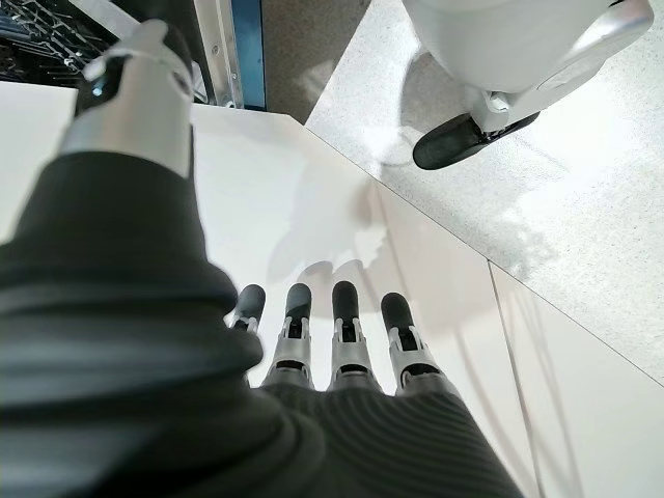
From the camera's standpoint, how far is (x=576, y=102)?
0.468 m

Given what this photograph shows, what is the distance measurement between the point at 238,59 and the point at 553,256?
600 mm

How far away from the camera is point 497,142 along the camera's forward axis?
534 mm

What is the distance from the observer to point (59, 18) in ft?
1.594

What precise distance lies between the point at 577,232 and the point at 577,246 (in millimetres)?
23

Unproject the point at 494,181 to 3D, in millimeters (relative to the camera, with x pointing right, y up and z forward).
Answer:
(340, 127, 551)

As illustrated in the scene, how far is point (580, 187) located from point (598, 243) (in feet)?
0.323

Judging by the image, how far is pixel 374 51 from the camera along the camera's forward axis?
23.29 inches

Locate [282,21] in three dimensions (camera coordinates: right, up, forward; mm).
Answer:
(-47, 479, 635)

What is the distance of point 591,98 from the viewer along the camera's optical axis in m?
0.457

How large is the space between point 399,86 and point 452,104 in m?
0.104

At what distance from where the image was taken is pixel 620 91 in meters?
0.437

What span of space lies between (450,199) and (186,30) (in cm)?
50.9

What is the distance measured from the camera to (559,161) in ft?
1.638

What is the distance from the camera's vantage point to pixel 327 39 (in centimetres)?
60.8

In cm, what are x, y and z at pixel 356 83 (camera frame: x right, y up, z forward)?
(10.3, 34.0, 61.9)

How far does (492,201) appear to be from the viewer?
22.08 inches

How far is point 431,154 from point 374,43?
0.249 m
